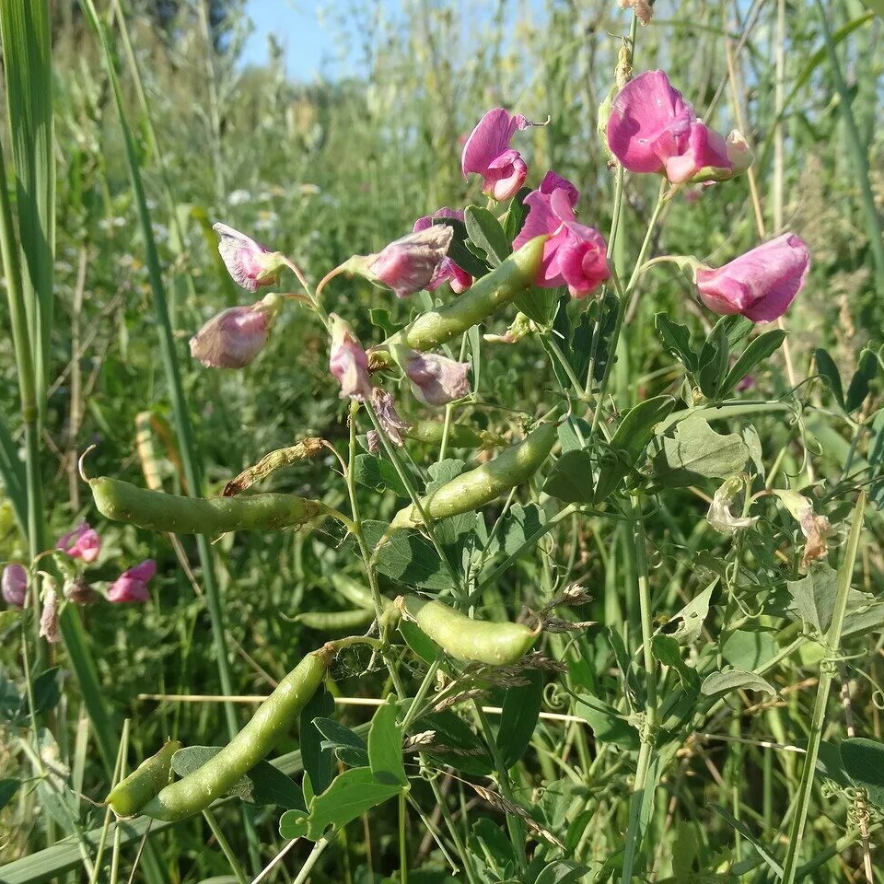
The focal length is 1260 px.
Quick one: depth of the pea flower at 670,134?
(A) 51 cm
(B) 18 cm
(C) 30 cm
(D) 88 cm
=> B
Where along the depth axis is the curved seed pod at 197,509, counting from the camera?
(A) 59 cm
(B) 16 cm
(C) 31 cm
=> B
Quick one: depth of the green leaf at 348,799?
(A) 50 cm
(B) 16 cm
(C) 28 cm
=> B
